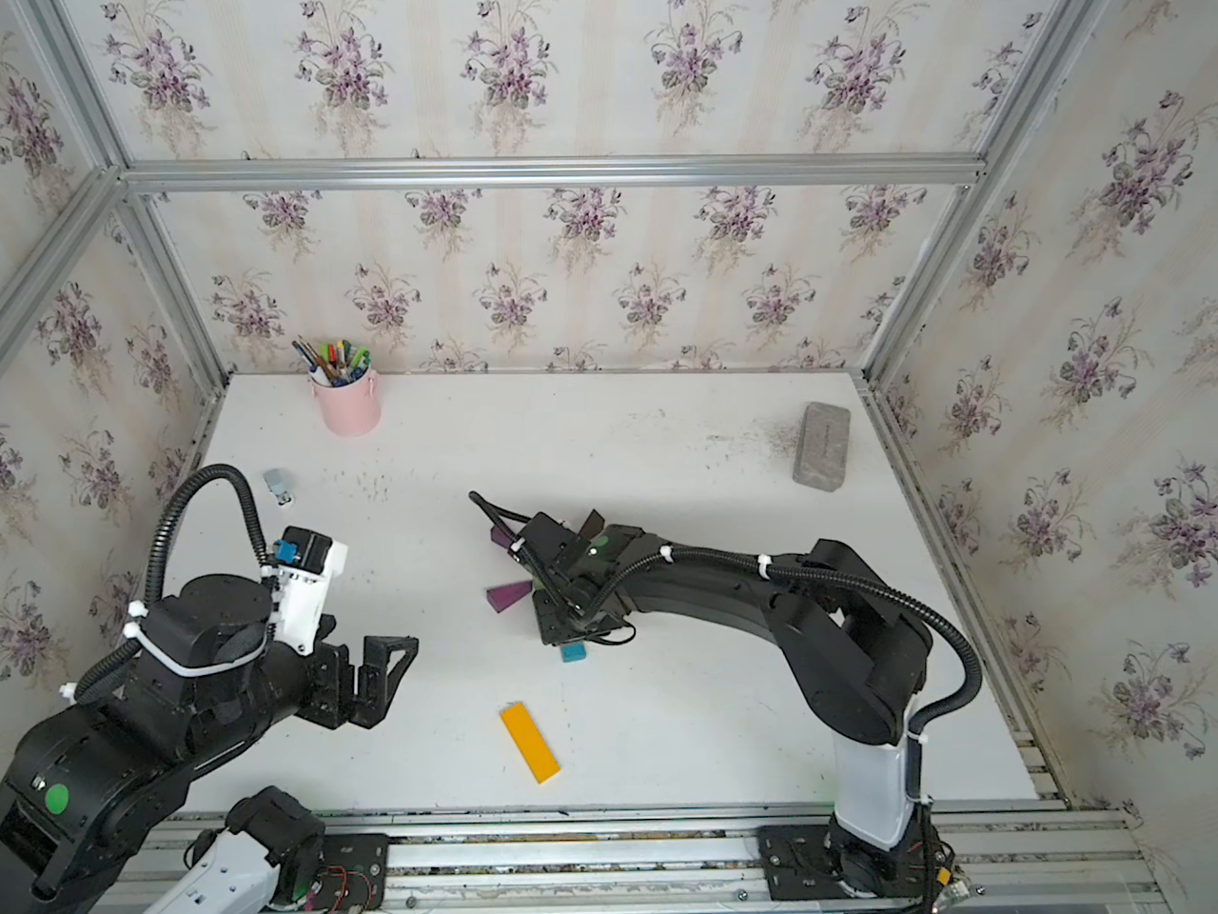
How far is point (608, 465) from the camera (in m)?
1.10
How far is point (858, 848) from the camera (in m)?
0.66
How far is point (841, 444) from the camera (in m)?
1.10
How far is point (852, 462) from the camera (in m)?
1.11
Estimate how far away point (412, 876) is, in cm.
75.3
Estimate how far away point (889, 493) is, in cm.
108.2
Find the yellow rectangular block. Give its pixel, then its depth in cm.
(539, 760), 82.0 cm
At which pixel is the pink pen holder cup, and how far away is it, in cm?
(348, 418), 112.9 cm
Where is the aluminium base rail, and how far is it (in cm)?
(645, 895), 73.4 cm
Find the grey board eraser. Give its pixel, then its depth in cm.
(823, 436), 110.4 cm
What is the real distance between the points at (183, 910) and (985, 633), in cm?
101.4
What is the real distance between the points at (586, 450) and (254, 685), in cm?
70.9
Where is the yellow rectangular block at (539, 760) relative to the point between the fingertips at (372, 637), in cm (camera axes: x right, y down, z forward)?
15.3, 19.9, 19.1
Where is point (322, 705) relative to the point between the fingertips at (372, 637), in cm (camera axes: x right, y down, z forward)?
-1.6, 2.3, -10.0
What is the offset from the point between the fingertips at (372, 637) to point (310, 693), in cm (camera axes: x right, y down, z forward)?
-2.4, 1.4, -10.1
